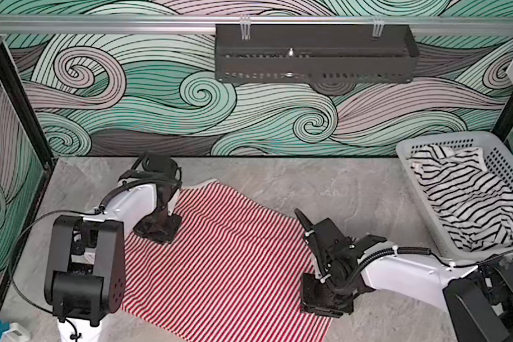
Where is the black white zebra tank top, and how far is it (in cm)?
(475, 207), 107.8 cm
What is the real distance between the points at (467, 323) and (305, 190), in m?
0.687
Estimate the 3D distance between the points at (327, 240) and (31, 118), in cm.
80.9
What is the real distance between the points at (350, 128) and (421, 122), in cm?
18.3
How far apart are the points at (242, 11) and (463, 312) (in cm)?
73.4
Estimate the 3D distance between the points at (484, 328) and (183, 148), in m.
0.897
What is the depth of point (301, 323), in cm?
93.4
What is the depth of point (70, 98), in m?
1.153
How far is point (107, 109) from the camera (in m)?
1.146
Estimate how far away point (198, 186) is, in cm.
115.7
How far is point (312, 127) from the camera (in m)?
1.210
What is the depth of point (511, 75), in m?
1.001
